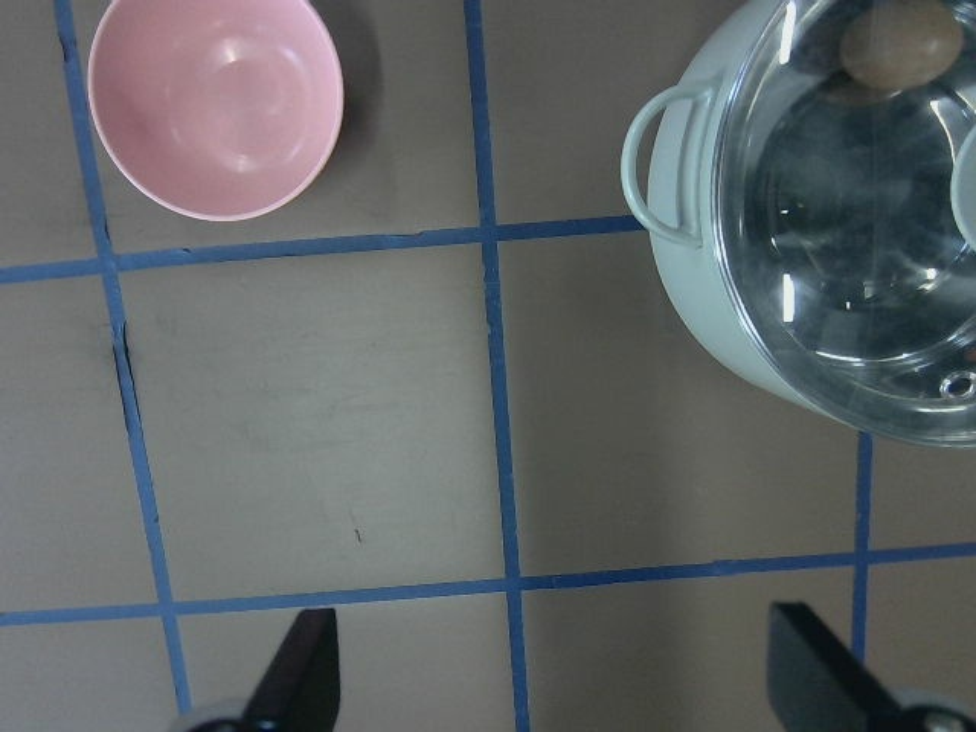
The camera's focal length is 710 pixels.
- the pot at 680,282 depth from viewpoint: 14.7 inches
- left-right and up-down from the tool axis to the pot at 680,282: Right: 3.4 inches; up: 3.1 inches
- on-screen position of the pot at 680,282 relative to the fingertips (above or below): Above
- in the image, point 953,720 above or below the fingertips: Below
